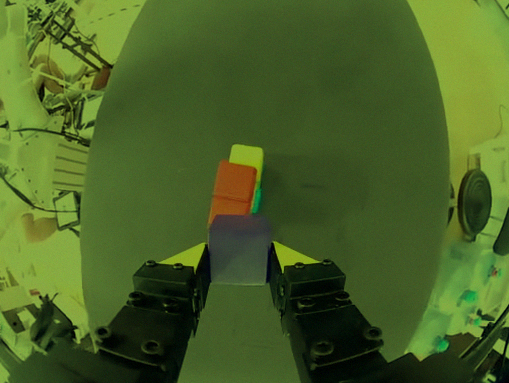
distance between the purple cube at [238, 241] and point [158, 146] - 11.0 inches.
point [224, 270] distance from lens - 3.8 inches.
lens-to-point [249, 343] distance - 11.4 inches.
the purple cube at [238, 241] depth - 3.6 inches.
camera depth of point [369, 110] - 10.8 inches.
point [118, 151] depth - 12.7 inches.
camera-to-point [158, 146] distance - 12.3 inches.
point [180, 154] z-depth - 12.1 inches.
